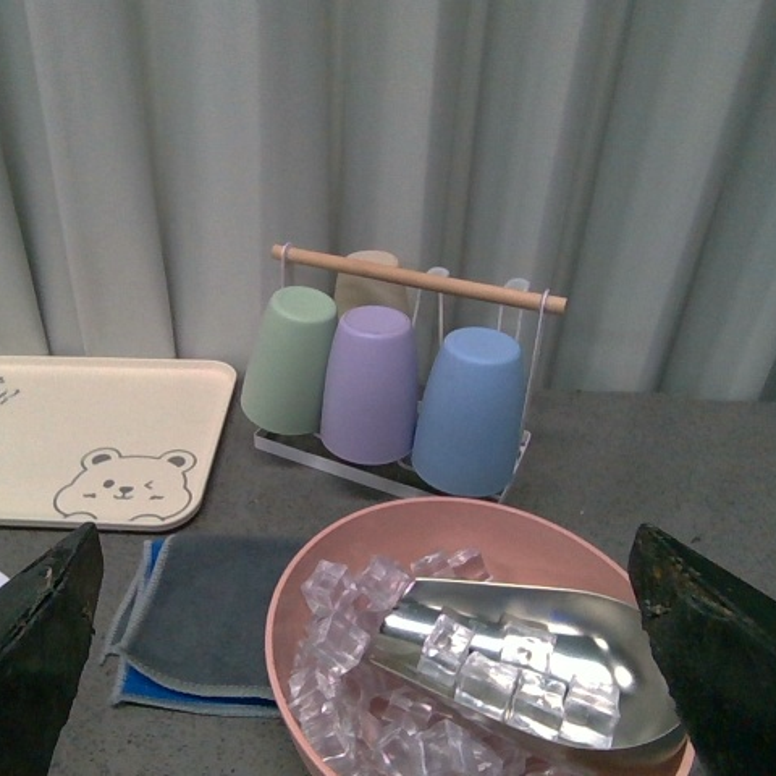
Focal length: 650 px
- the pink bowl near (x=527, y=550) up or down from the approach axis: Down.
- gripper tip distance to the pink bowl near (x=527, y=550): 13 in.
